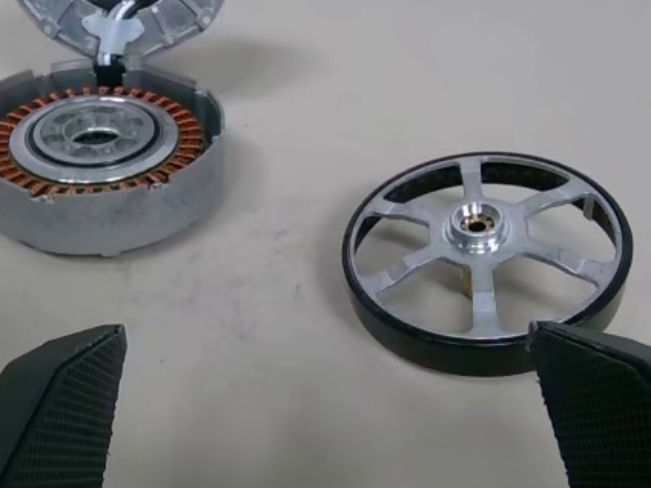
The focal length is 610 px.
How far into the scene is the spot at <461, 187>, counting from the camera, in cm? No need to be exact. 23 cm
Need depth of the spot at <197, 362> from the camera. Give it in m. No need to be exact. 0.17 m
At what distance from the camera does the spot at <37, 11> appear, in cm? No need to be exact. 23 cm
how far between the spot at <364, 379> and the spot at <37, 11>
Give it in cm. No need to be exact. 19 cm
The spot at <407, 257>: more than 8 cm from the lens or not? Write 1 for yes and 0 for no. 1
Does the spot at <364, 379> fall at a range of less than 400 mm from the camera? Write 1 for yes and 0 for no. 1
